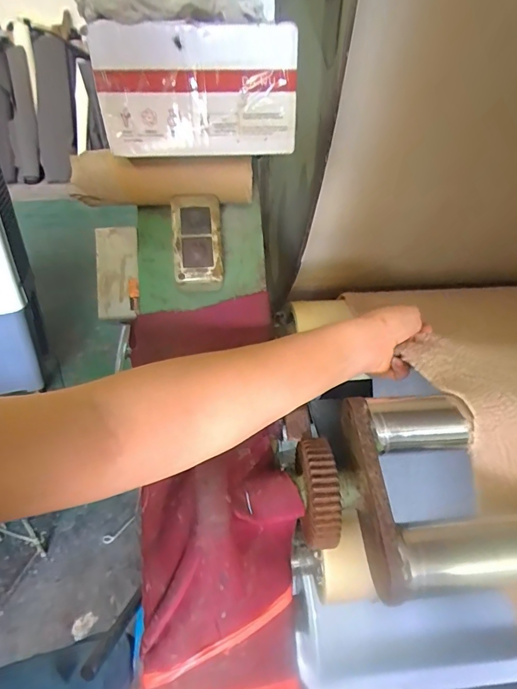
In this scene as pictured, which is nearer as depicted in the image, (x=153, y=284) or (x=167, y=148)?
(x=167, y=148)

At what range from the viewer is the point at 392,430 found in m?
0.354

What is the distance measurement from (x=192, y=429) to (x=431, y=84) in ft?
1.265

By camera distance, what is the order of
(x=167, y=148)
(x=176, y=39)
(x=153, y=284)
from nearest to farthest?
(x=176, y=39)
(x=167, y=148)
(x=153, y=284)

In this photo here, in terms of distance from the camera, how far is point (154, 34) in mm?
301

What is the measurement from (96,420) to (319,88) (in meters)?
0.418

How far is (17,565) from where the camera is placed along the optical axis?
1544 mm

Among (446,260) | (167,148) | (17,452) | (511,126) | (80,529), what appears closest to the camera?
(17,452)

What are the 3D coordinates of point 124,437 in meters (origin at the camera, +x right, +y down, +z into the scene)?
(-0.087, 0.061, 0.274)

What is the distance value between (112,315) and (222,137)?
0.613 feet

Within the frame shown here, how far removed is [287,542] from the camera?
35.1 cm

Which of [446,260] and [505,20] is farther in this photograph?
[446,260]

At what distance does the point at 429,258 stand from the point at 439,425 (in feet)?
1.044

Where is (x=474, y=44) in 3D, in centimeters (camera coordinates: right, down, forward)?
(19.6, -27.3, 38.4)

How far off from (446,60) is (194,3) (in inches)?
9.29

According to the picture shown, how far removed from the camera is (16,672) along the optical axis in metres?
0.522

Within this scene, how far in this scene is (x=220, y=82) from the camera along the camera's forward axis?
31.1 cm

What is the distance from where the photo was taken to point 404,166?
46.6 centimetres

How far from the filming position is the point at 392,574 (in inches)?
11.38

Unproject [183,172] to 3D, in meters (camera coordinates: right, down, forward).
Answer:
(-0.064, -0.146, 0.359)

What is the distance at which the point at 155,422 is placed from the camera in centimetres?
28.5

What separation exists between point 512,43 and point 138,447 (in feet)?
1.582

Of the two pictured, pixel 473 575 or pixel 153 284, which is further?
pixel 153 284
